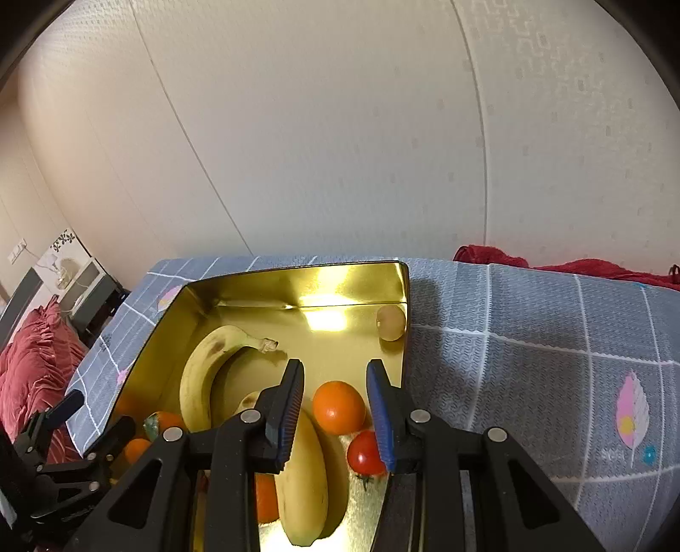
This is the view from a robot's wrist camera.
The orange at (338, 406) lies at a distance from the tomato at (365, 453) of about 3 centimeters.
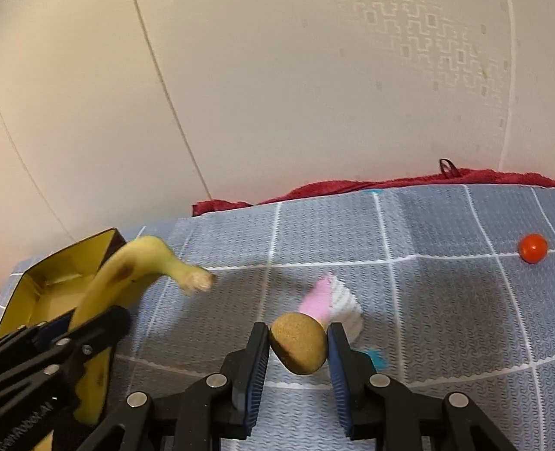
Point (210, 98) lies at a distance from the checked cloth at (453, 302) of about 30 centimeters.
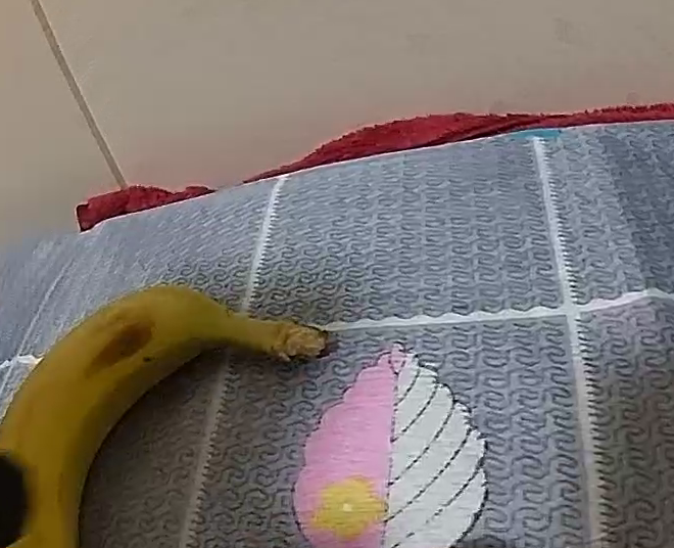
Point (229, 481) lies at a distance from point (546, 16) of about 22 centimeters.
